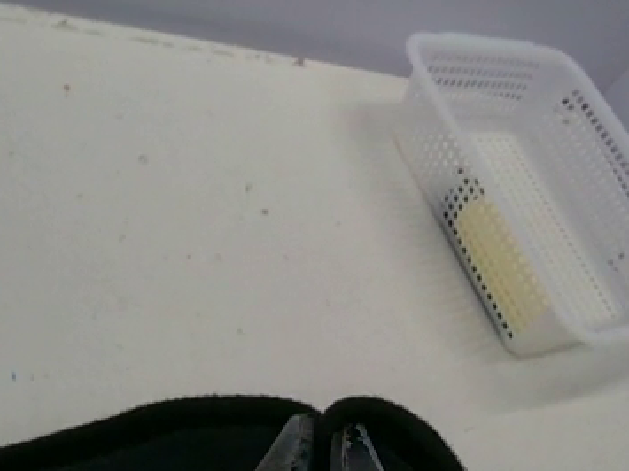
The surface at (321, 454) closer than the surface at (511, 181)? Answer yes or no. yes
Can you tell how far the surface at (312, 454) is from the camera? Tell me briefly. Around 11.7 centimeters.
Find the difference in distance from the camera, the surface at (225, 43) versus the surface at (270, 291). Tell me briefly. Estimated 18.2 centimeters.
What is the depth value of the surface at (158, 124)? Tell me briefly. 61.7 centimeters or so.
